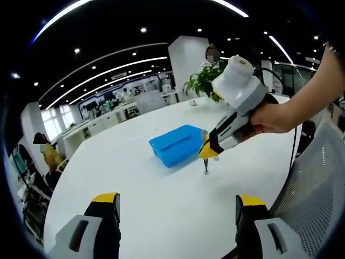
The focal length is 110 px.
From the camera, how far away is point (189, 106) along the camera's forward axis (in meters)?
0.95

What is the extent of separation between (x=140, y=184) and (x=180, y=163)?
0.13 meters

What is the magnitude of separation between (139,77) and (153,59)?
3.678ft

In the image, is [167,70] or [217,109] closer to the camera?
[217,109]

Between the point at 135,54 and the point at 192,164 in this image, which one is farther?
the point at 135,54

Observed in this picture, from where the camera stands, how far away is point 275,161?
0.23 meters

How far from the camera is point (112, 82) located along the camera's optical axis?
412.4 cm

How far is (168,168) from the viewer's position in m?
0.33

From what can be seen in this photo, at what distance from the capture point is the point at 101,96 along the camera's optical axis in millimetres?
4095

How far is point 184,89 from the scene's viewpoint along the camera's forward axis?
76.7cm

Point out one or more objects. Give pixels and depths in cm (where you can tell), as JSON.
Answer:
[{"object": "container", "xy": [174, 146], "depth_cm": 41.6}, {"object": "mesh chair", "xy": [318, 183]}, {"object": "tweezers", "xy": [205, 164], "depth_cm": 26.6}]

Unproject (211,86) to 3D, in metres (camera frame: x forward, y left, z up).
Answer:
(0.649, -0.208, 0.339)

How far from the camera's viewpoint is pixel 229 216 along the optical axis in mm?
162

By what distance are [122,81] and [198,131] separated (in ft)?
17.74

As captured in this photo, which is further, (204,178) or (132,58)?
(132,58)

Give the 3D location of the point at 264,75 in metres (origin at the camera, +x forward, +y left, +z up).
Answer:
(3.142, -3.569, 2.657)

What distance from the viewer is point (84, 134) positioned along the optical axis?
9.125ft

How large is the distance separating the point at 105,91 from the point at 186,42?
4.08m
